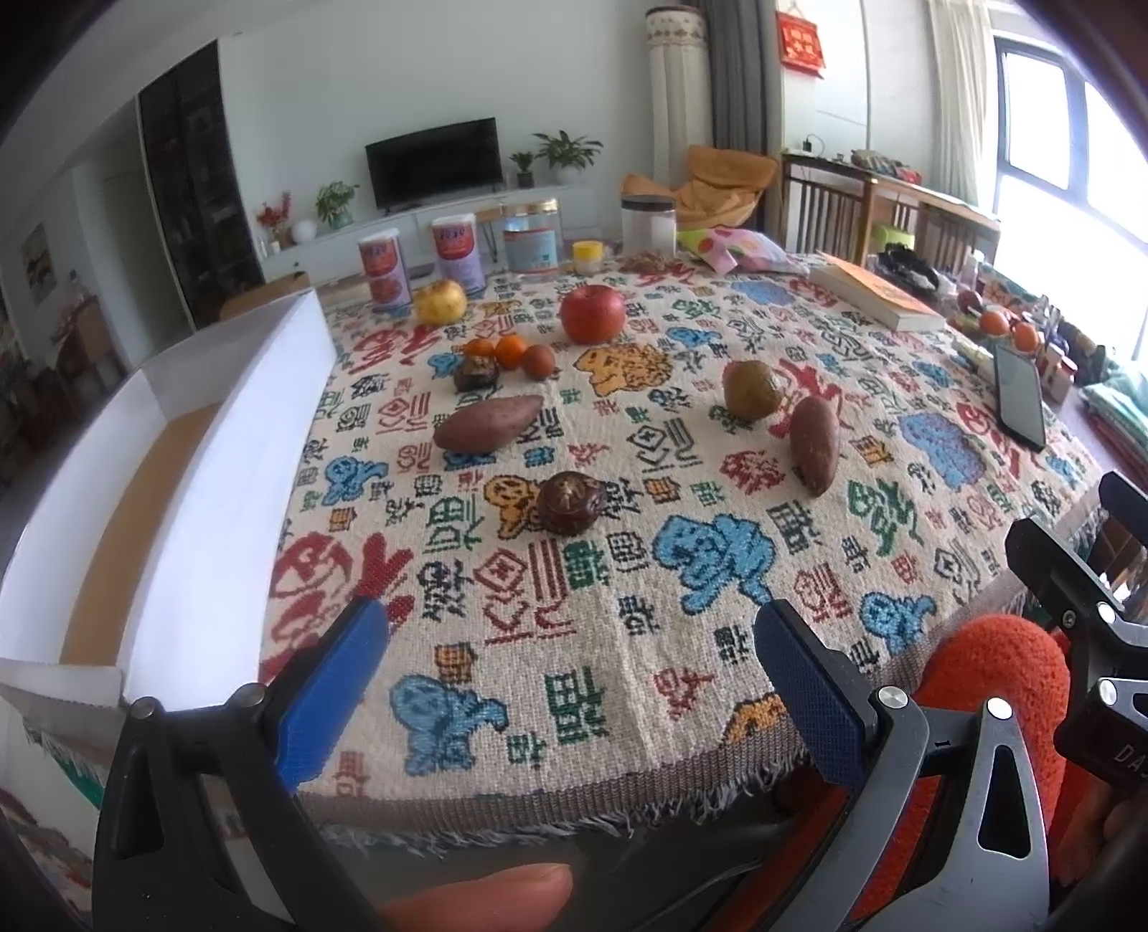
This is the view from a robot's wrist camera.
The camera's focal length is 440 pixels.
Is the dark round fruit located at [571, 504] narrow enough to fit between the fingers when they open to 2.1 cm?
no
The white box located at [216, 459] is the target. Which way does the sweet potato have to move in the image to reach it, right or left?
left
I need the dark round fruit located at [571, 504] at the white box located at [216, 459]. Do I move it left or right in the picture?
left
